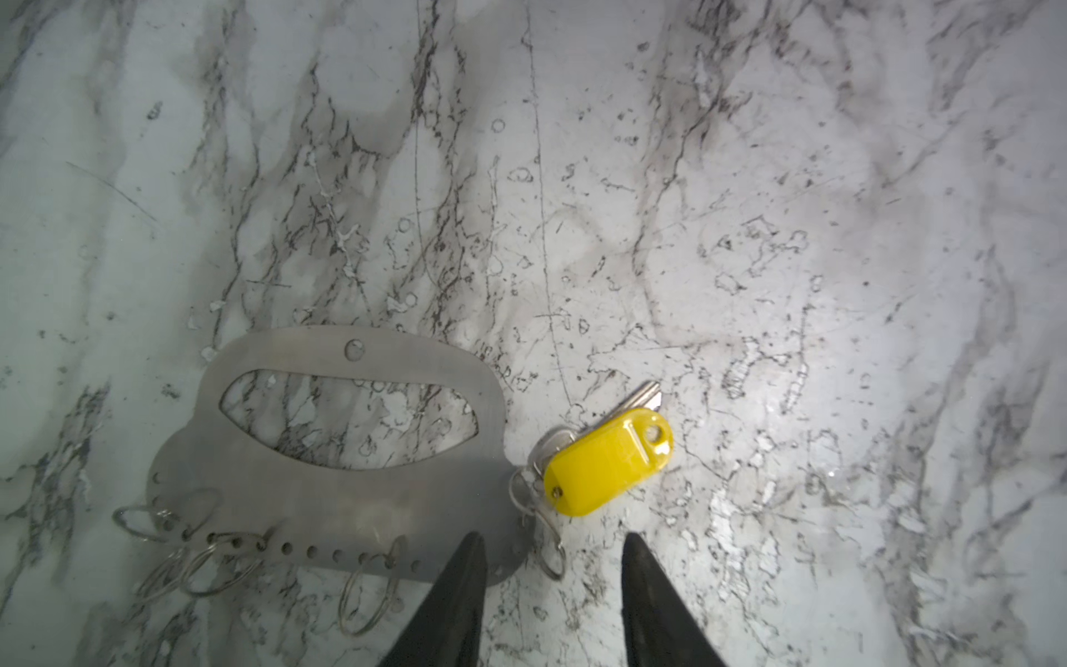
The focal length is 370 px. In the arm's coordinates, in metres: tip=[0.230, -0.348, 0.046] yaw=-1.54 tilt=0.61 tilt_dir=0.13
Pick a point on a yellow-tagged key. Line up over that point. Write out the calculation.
Yellow-tagged key: pixel (620, 454)
Going straight down, the gripper lands at: (552, 512)
Gap right in the picture ~ 0.024 m
Gap up in the picture ~ 0.019 m
Picture right, in the arm's axes = (cos(yaw), sin(yaw)) = (cos(-1.54), sin(-1.54)) = (0.031, -1.000)
Picture up, in the arm's axes = (-sin(yaw), cos(yaw)) = (1.000, 0.031)
Move = gap right * picture right + gap up * picture up = 0.024 * (0.031, -1.000) + 0.019 * (1.000, 0.031) = (0.020, -0.023) m
Goal = tip + move = (0.230, -0.348) + (0.020, -0.023) = (0.250, -0.371) m
Distance to move = sqrt(0.020**2 + (-0.023)**2) = 0.030 m
Lined up before moving (within 0.02 m)? 0.030 >= 0.02, so no
